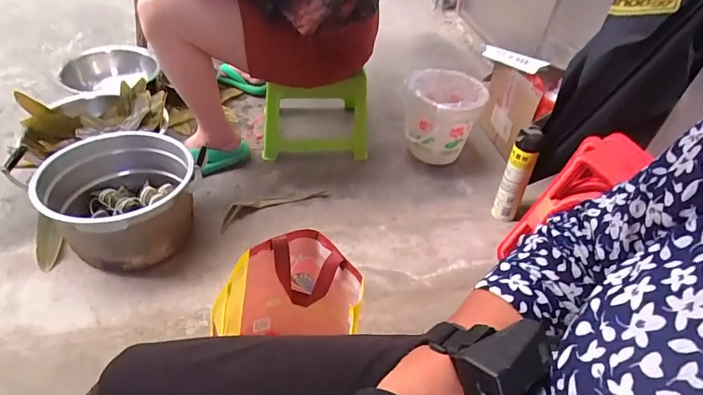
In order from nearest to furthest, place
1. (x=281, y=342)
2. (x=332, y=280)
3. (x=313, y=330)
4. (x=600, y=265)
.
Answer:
(x=600, y=265) < (x=281, y=342) < (x=332, y=280) < (x=313, y=330)

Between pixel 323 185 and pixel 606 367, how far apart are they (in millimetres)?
1039

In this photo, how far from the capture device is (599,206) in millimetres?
335

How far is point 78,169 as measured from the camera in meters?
0.998

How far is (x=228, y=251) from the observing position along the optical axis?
104.1 cm

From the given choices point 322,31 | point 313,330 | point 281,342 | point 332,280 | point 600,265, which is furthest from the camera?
point 322,31

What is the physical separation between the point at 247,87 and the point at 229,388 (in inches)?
50.32

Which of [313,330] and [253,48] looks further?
[253,48]

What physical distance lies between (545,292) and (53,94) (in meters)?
1.757

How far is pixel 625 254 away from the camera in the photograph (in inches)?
11.47

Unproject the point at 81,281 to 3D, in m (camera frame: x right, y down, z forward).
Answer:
(-0.587, 0.182, 0.921)

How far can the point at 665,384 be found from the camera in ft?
0.567

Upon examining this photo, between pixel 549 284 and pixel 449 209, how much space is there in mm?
882

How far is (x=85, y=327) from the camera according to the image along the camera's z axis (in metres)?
0.847

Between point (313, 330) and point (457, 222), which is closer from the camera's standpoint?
point (313, 330)

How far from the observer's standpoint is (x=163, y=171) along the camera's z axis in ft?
3.491

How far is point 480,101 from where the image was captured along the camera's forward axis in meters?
1.154

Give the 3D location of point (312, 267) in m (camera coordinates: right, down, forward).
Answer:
(-0.068, 0.122, 0.743)

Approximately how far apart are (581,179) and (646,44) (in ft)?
0.913

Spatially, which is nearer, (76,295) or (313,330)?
(313,330)

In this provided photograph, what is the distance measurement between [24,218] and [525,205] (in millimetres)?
1324

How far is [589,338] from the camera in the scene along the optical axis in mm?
215

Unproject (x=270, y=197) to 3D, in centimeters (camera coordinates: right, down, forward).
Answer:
(-22.5, 0.1, 118.1)
